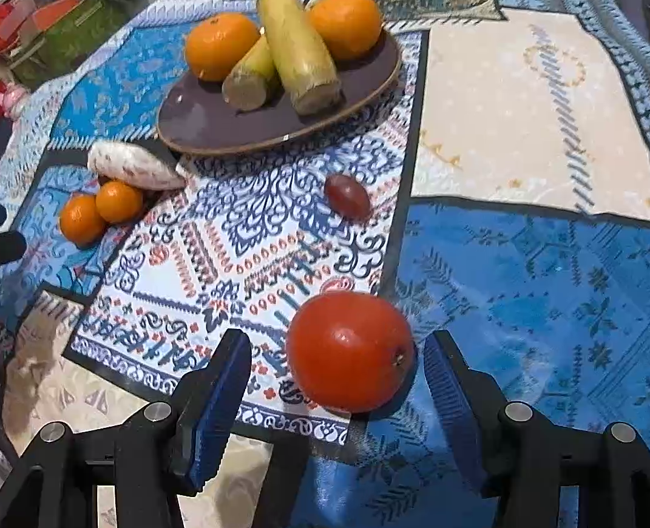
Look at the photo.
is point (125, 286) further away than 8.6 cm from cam Yes.
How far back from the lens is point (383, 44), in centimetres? 25.2
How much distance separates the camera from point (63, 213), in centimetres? 22.2
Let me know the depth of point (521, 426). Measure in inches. 2.7
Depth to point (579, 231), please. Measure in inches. 6.5
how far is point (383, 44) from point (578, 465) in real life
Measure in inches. 11.4
